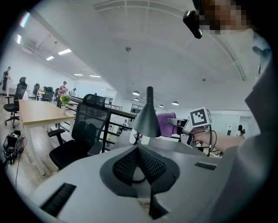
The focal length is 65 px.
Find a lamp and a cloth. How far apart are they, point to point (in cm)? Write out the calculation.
Lamp: at (148, 119), depth ≈ 27.0 cm
Cloth: at (165, 125), depth ≈ 32.1 cm
Difference in the image plane ≈ 10.5 cm
Depth difference = 32.1 - 27.0 = 5.1 cm
Straight-line distance = √(difference in the image plane² + depth difference²) = √(10.5² + 5.1²) = 11.7 cm
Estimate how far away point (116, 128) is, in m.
5.843
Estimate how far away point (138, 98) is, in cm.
716.8
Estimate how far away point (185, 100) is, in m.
5.196
